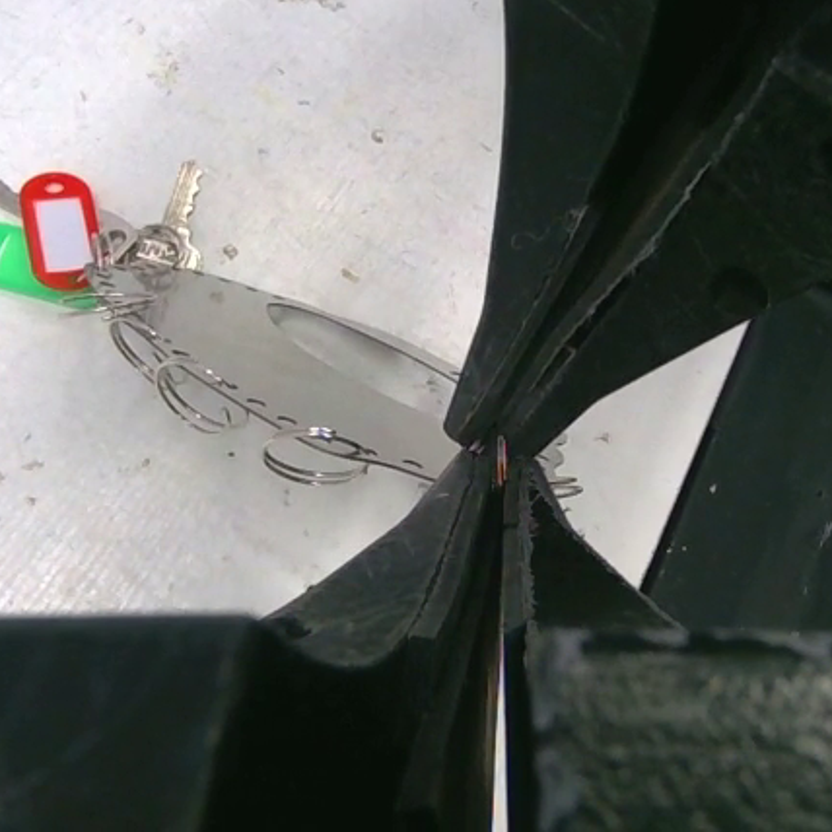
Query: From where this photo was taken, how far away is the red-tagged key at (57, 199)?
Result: 10.7 in
